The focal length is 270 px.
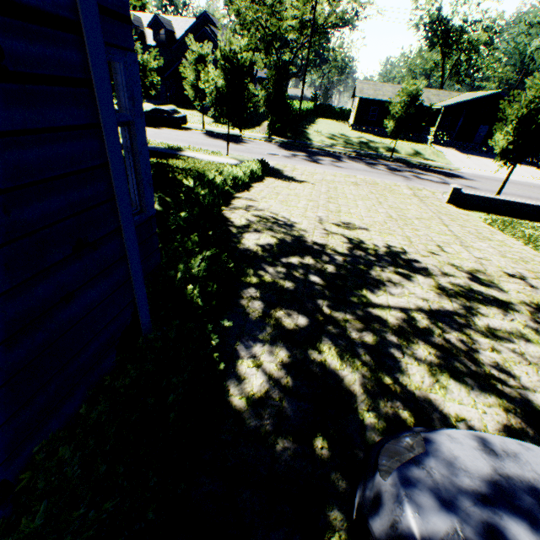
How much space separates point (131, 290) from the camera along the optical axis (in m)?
2.37

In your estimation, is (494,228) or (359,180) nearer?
(494,228)

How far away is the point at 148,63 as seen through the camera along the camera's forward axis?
16.8m

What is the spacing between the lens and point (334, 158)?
23.0 m

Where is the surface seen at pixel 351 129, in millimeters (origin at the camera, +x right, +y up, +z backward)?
(12279, 21186, -40719)

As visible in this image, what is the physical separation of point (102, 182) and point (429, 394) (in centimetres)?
409

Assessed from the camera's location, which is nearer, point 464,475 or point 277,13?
point 464,475

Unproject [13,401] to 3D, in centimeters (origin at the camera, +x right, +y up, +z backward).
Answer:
(-144, -74, -152)

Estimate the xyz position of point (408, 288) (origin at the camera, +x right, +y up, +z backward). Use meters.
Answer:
(2.75, -0.38, -5.35)

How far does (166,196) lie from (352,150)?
2517cm

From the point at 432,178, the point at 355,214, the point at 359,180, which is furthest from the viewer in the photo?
the point at 432,178

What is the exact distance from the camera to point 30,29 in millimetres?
1221

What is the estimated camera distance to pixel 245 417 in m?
2.88

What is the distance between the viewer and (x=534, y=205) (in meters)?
13.8

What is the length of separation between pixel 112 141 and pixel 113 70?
66.6ft

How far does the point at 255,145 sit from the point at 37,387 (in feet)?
82.0

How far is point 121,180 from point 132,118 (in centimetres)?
118

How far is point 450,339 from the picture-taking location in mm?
4262

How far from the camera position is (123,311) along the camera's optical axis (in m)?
2.33

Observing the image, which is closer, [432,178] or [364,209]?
[364,209]

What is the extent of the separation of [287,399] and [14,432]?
7.67 feet

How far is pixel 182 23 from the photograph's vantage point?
4138 centimetres

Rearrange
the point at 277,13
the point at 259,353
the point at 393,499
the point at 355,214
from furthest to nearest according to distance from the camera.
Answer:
the point at 277,13 → the point at 355,214 → the point at 259,353 → the point at 393,499
